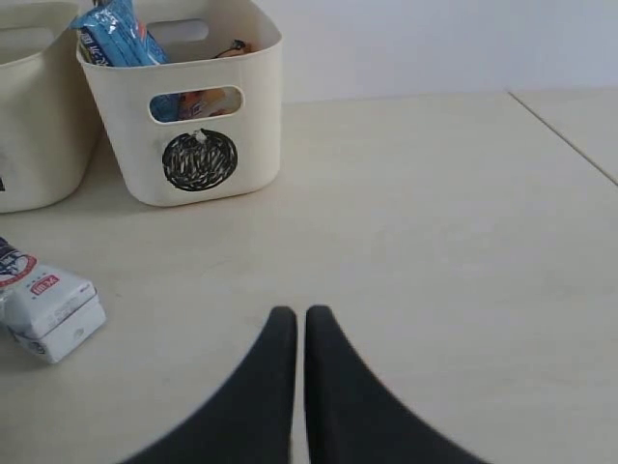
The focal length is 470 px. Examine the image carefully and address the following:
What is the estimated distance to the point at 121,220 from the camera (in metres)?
0.452

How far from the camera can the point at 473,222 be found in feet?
1.442

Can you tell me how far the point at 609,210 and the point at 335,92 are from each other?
36.3 centimetres

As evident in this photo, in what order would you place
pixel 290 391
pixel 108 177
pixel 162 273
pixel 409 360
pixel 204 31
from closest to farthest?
pixel 290 391 < pixel 409 360 < pixel 162 273 < pixel 108 177 < pixel 204 31

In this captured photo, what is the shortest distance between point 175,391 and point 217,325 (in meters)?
0.057

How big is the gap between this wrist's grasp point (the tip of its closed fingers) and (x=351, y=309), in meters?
0.244

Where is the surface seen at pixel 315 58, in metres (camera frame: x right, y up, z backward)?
(0.010, 0.202, -0.631)

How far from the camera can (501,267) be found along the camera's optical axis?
0.392 m

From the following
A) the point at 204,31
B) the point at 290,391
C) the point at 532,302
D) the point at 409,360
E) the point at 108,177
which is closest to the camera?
the point at 290,391

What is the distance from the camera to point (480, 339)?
1.094 ft

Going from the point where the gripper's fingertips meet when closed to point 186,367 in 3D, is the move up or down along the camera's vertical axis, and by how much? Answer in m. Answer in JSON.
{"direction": "down", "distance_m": 0.072}

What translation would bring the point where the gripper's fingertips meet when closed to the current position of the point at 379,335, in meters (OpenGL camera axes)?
(0.051, -0.056, -0.217)

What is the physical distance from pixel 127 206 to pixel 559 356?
39.0 centimetres

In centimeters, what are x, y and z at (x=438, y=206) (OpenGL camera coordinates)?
(12.7, 0.5, -46.2)

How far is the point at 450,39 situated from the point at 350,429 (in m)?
0.645

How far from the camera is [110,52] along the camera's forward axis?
41.8cm

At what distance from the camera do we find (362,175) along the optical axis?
51.1cm

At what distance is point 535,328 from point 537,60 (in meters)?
0.456

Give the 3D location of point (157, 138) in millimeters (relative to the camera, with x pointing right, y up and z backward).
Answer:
(-129, 63, -412)

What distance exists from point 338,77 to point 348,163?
0.176 meters

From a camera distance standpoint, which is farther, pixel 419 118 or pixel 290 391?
pixel 419 118

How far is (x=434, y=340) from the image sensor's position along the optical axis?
33.4cm

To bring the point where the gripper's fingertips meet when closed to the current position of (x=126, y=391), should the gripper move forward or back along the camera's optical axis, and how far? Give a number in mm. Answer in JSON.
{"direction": "forward", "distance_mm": 187}

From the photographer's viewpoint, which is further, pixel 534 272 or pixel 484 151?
pixel 484 151

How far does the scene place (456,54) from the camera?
25.32 inches

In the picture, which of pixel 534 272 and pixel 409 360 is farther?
pixel 534 272

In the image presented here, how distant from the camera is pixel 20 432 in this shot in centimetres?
28.5
